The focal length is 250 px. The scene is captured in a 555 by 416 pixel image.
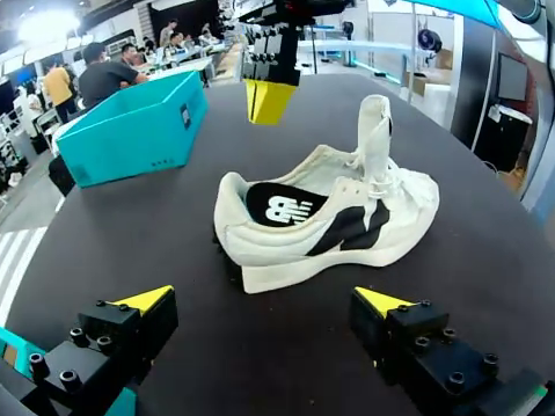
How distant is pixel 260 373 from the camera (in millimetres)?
190

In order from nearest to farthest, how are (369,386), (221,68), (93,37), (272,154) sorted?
(369,386) < (272,154) < (221,68) < (93,37)

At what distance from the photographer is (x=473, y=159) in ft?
1.334

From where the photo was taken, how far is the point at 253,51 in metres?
0.167

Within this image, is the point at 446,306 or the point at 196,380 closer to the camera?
the point at 196,380

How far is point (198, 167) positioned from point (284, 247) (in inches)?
12.18

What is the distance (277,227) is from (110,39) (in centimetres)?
723.0

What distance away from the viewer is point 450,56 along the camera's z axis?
1882 mm

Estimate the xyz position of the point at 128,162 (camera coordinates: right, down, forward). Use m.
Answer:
(-0.310, -0.092, 0.435)

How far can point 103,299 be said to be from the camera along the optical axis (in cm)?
24.7

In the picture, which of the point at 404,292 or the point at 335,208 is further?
the point at 404,292

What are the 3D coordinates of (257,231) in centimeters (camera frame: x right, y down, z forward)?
(-1.7, 2.0, 21.2)

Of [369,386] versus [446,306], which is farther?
[446,306]

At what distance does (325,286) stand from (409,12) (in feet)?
14.083

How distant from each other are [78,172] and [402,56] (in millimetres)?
3368

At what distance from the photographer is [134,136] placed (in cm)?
39.8

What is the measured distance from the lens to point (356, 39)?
432.7cm

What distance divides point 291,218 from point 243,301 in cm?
10.4

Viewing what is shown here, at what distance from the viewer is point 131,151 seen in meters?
0.419

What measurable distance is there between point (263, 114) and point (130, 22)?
7.470 m

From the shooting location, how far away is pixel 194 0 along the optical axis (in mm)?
4350

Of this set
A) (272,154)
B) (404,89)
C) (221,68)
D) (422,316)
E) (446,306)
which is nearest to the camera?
(422,316)

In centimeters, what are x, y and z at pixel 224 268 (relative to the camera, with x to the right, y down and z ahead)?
(-6.3, 7.3, 28.4)
